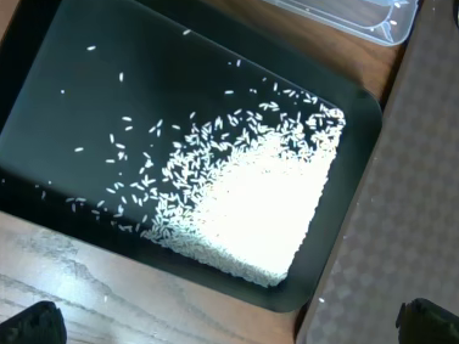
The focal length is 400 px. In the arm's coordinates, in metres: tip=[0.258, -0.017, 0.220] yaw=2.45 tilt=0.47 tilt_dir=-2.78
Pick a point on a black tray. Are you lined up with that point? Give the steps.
Black tray: at (124, 12)
Going straight down, the gripper lands at: (158, 209)
Error right in the image ~ -0.026 m
Error up in the image ~ 0.152 m
Image right, in the arm's axes = (cos(yaw), sin(yaw)) = (cos(2.45), sin(2.45)) = (-0.770, 0.638)
Image up, in the arm's axes = (-sin(yaw), cos(yaw)) = (-0.638, -0.770)
Move = error right * image right + error up * image up = -0.026 * (-0.770, 0.638) + 0.152 * (-0.638, -0.770) = (-0.077, -0.134) m
New position = tip + move = (0.258, -0.017) + (-0.077, -0.134) = (0.181, -0.151) m
Length of the move = sqrt((-0.077)**2 + (-0.134)**2) = 0.155 m
Lined up (within 0.02 m)? 0.155 >= 0.02, so no
